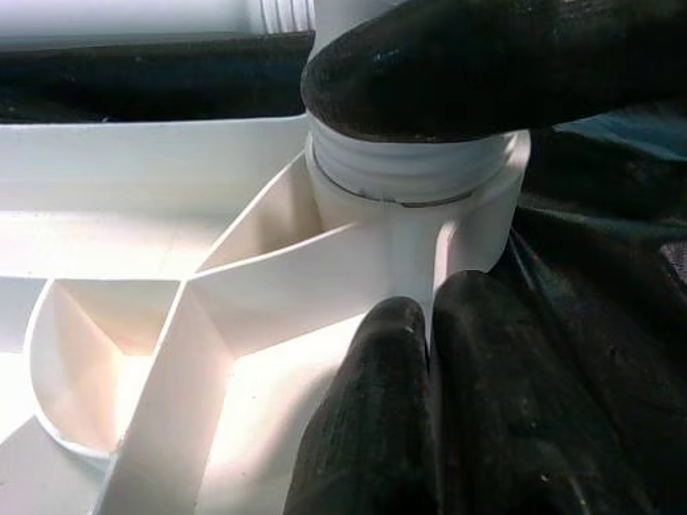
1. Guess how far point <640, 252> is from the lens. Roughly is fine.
12 centimetres from the camera.
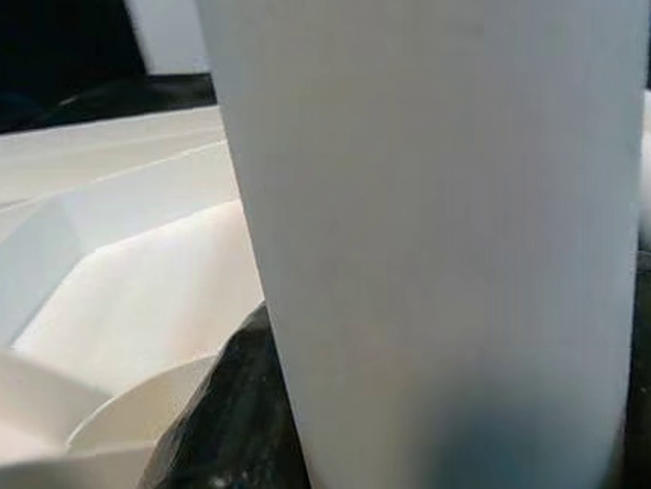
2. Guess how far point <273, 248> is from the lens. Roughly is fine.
6 centimetres from the camera.
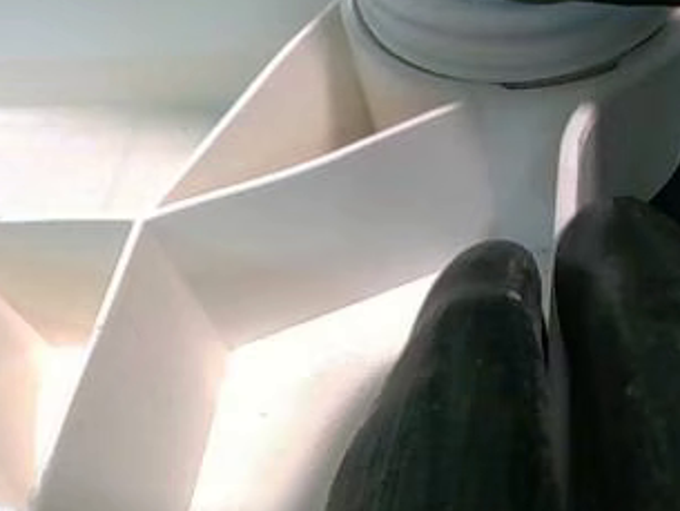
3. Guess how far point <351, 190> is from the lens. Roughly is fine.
13 centimetres from the camera.
